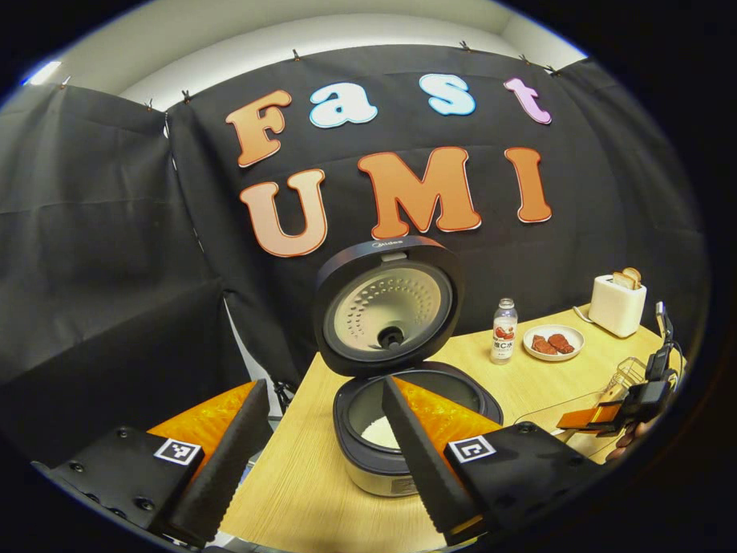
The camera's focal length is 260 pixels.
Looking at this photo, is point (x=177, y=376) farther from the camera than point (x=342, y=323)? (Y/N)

Y.

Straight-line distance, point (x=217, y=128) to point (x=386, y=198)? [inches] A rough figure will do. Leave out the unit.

30

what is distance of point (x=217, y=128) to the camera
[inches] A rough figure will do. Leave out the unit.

30

